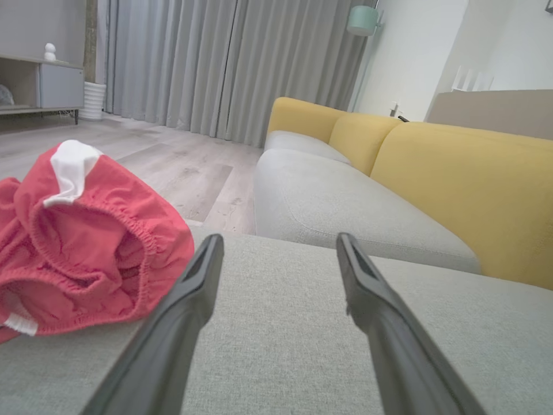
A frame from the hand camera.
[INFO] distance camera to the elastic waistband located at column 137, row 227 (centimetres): 22.7
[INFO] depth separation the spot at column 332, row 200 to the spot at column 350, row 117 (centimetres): 165.3
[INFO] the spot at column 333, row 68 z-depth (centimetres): 349.7
